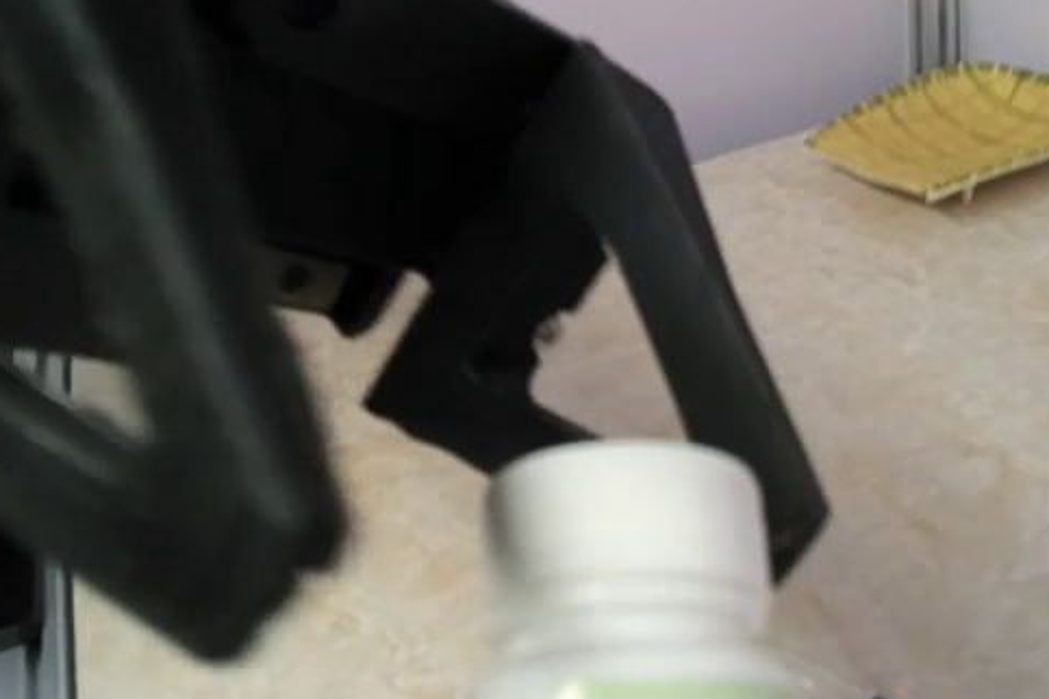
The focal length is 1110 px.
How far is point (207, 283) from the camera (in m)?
0.071
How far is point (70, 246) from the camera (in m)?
0.127
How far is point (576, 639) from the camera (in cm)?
8.0
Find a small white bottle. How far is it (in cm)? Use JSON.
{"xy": [626, 556], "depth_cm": 8.5}
